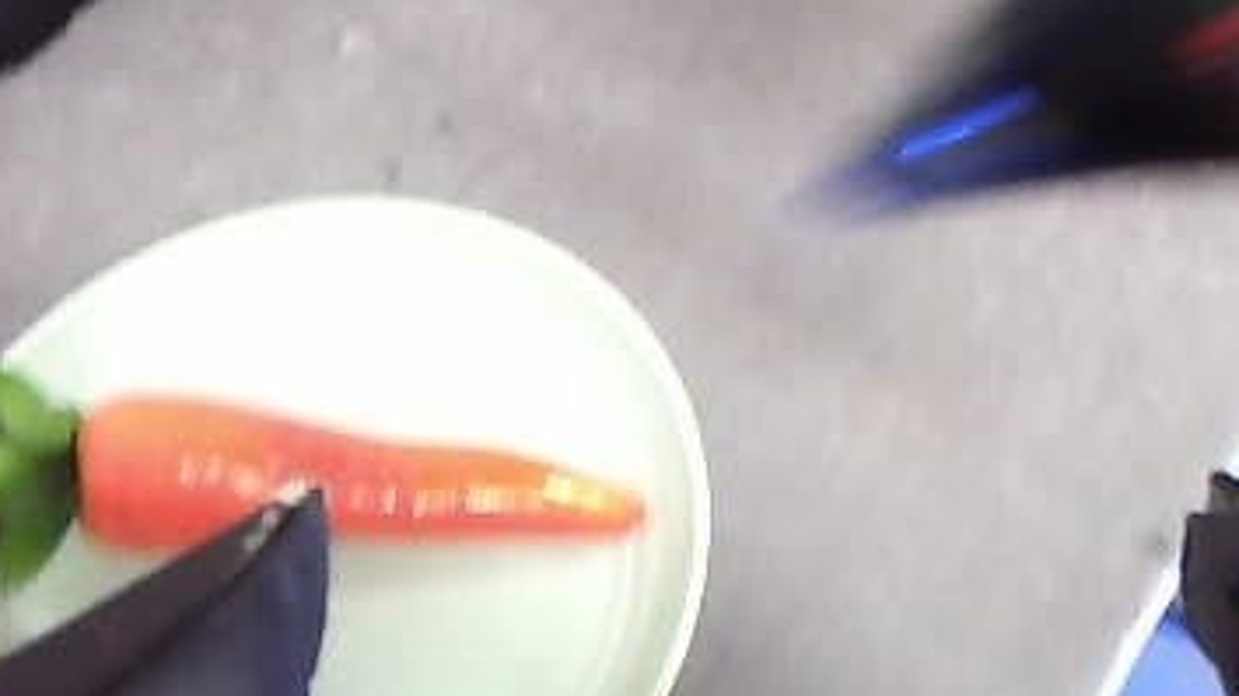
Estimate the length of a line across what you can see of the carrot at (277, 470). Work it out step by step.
Real size ≈ 12.0 cm
Endpoints: (78, 470), (575, 470)
Size in the image = 575 - 78 = 497 px
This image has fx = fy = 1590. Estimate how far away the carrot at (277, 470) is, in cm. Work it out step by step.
Distance = focal length · real size / size in the image = 1590 · 12.0 / 497 = 38.4 cm
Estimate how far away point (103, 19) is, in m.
0.518
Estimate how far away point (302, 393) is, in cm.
43.9
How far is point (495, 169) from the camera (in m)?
0.486
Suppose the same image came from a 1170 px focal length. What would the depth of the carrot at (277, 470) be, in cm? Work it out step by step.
Distance = focal length · real size / size in the image = 1170 · 12.0 / 497 = 28.2 cm
